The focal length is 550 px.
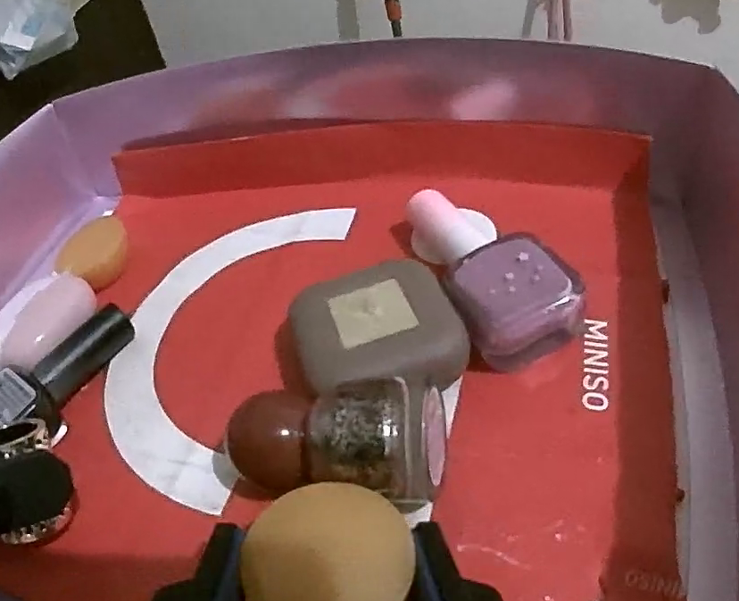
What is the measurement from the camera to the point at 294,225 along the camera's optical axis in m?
0.228

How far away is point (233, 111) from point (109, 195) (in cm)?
10.5

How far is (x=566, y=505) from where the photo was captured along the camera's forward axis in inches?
4.86

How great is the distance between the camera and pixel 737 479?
4.58 inches

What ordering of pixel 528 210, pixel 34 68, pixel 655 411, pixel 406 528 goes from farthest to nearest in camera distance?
pixel 34 68, pixel 528 210, pixel 655 411, pixel 406 528

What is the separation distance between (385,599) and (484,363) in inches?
3.22

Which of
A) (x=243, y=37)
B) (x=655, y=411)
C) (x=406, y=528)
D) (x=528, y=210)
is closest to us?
(x=406, y=528)

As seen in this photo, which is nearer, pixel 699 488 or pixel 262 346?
pixel 699 488

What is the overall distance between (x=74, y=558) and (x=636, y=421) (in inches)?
6.55

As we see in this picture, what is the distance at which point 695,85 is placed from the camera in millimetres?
168

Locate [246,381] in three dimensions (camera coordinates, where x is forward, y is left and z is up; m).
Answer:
(0.172, 0.039, -0.026)

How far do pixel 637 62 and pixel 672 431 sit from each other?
5.23 inches

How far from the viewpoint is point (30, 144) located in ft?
0.798

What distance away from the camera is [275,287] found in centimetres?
20.3

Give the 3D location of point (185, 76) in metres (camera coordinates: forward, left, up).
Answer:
(0.230, 0.082, 0.107)

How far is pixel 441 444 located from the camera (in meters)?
0.131

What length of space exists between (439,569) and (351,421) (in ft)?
0.141

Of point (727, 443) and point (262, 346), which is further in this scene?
point (262, 346)

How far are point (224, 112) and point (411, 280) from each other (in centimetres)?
13.5

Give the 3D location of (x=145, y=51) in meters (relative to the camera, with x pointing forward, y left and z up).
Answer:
(1.335, 0.597, 0.726)

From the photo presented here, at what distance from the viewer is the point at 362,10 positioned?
125.7 centimetres

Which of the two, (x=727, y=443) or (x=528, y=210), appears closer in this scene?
(x=727, y=443)

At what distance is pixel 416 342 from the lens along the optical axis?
0.483 ft
